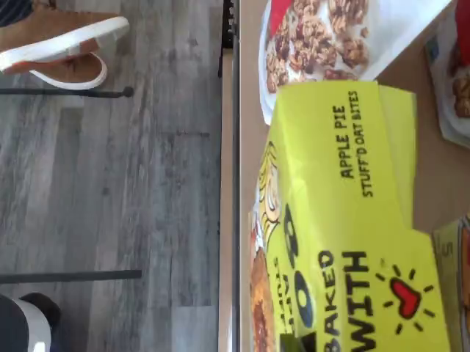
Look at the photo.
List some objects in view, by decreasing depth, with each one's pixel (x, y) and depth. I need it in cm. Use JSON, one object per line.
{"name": "brown shoe", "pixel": [87, 72], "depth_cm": 111.1}
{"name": "brown shoe", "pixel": [48, 34], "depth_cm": 100.0}
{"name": "white granola bag", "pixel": [451, 76], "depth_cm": 31.0}
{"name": "white granola bag", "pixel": [301, 40], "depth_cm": 24.8}

